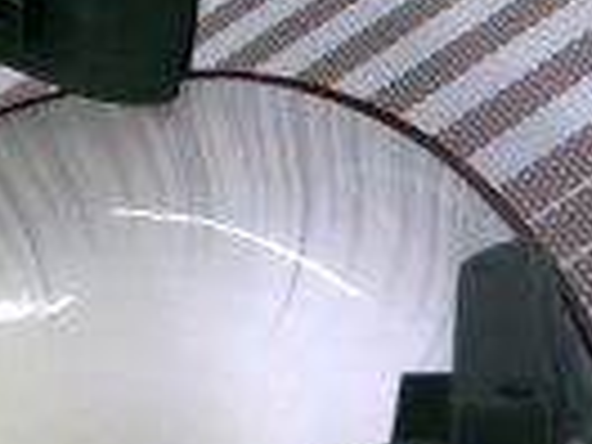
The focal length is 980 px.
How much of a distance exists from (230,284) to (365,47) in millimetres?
81

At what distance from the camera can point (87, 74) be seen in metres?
0.155

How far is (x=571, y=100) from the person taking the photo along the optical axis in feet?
0.627

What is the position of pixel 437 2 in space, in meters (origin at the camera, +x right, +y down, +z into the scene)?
(0.034, -0.052, 0.231)

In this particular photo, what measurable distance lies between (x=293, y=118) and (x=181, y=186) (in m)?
0.026

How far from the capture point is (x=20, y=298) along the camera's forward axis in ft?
0.633

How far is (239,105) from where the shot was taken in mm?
168

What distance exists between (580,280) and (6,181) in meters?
0.103

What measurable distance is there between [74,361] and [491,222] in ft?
0.312

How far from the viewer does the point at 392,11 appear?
0.238 m

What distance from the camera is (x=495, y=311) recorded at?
88mm

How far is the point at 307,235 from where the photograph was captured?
0.555 ft

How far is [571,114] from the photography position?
189 mm

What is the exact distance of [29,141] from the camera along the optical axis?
7.29 inches

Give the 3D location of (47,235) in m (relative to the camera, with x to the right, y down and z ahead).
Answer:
(-0.043, 0.003, 0.189)

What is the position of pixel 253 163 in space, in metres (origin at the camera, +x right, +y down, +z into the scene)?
(-0.006, -0.010, 0.171)

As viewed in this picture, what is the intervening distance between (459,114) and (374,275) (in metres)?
0.060
